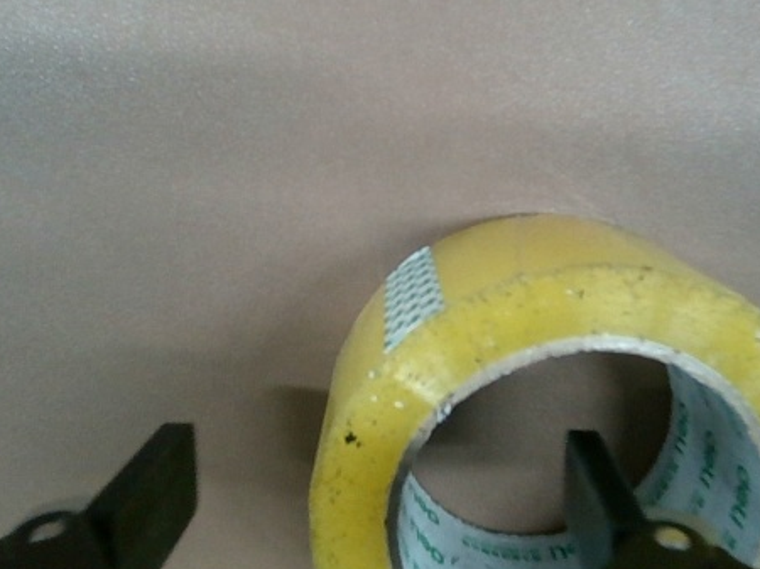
Is the tape located on the left relative to the gripper in this image?
1) Yes 2) No
Answer:
2
What's the camera depth reading for the tape?
1) 11.5 cm 2) 24.3 cm
Answer:
1
